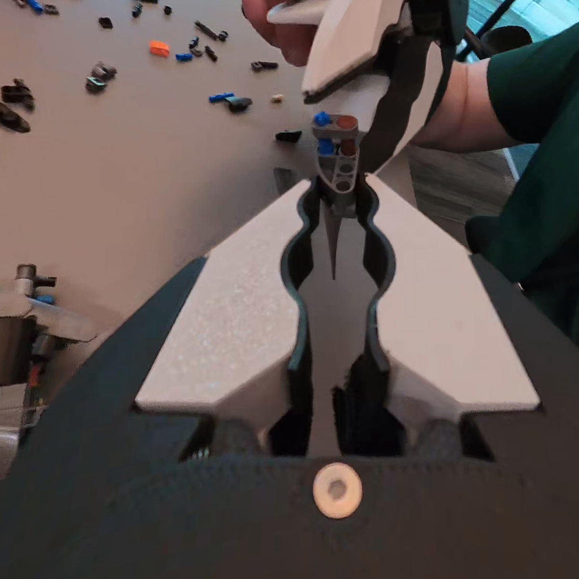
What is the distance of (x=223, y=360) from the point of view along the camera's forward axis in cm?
7.5

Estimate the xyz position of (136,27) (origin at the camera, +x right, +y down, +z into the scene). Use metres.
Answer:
(-0.132, -0.232, 0.326)

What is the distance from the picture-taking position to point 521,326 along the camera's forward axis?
0.073 meters

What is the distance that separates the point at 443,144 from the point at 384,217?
1.335 ft

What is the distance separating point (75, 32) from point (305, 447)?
34.6cm

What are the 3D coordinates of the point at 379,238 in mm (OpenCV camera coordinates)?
(24, -14, 97)

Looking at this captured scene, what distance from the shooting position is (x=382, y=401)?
7.8 cm

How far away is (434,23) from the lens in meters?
0.166

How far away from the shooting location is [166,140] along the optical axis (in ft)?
0.965

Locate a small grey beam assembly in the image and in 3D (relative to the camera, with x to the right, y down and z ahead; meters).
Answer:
(338,157), at (0.017, -0.045, 0.125)

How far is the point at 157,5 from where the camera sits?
346 millimetres

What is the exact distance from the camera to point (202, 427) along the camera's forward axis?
0.068 m

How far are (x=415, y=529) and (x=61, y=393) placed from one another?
58 mm

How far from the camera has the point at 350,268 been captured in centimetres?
31.6

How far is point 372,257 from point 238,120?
27.4cm
